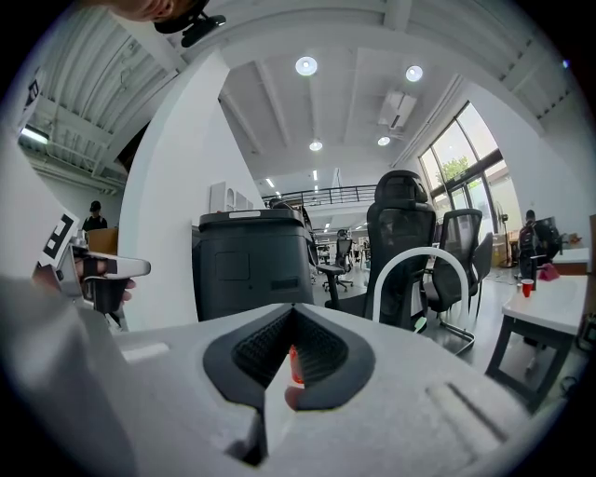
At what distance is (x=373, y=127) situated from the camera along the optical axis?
3952mm

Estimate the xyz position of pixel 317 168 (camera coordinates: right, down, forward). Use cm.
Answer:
(94.4, -298.1, 566.0)

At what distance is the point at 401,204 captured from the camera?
0.489 meters

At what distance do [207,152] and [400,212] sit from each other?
2499mm

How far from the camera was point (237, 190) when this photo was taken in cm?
232.4

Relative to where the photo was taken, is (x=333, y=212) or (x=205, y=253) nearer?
(x=205, y=253)

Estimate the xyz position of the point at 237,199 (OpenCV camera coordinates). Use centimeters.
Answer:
(-93.5, -60.9, 214.2)

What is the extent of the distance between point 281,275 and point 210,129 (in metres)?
2.695

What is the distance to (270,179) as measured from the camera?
6.195 metres

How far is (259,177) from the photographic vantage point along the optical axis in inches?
234.78

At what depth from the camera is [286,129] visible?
4483 millimetres

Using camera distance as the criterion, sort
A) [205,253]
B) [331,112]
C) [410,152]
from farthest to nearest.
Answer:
[410,152] → [331,112] → [205,253]

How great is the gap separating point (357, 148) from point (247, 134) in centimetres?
450.8

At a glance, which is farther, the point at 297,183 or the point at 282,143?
the point at 297,183

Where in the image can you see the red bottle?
(295,366)

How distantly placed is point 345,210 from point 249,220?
5.566 m

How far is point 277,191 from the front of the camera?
21.367ft

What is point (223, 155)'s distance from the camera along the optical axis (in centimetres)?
217.8
